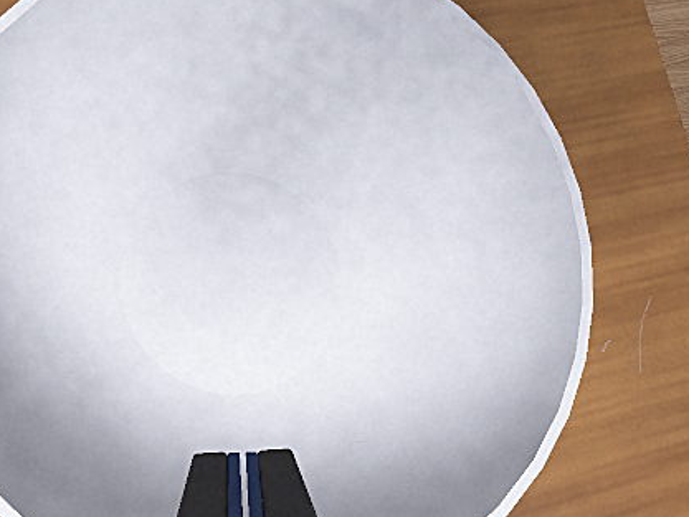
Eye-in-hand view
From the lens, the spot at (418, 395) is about 0.24 metres away.
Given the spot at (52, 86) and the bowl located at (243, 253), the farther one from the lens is the bowl located at (243, 253).
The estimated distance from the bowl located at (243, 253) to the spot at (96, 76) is 0.07 metres.
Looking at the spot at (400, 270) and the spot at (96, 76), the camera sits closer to the spot at (96, 76).
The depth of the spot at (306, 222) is 0.26 metres.
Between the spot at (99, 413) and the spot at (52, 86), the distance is 0.09 metres.
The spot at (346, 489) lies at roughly 0.23 metres from the camera.
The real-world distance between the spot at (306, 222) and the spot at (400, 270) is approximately 0.03 metres.
